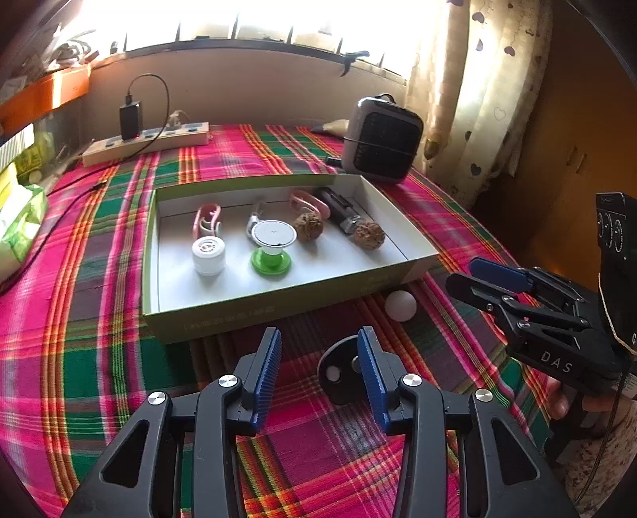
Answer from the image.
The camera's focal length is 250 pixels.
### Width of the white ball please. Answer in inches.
1.0

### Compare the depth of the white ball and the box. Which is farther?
white ball

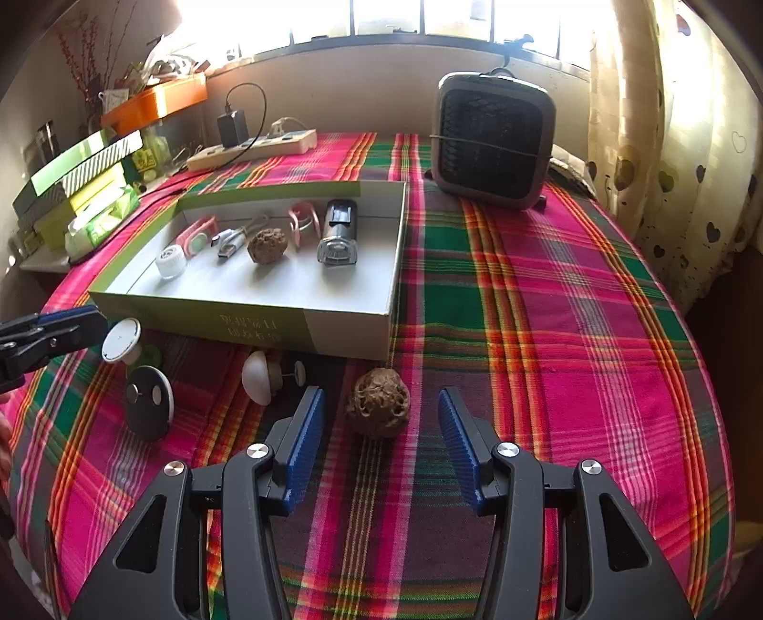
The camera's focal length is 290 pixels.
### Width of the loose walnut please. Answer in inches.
1.0

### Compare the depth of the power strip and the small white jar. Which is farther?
power strip

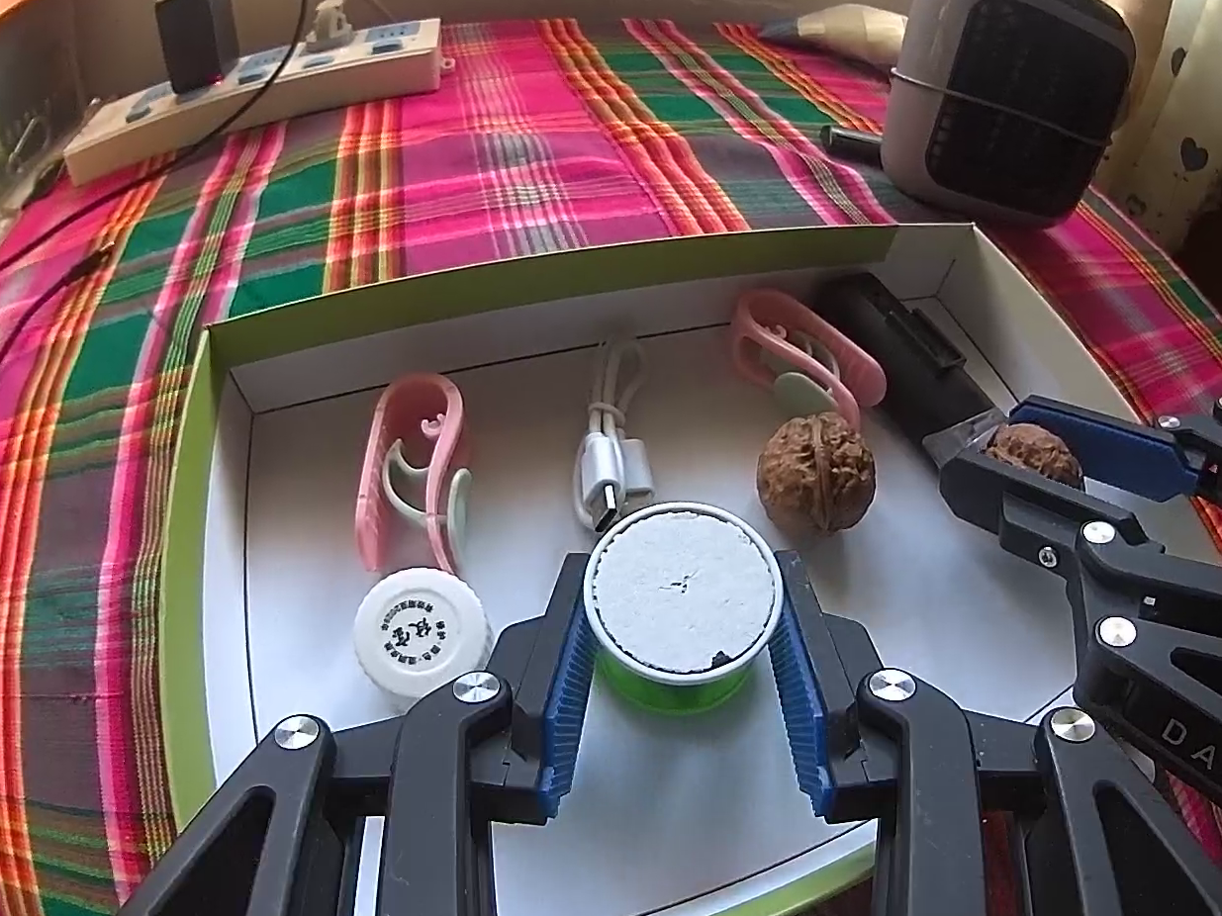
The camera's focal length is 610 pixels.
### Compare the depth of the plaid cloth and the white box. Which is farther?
plaid cloth

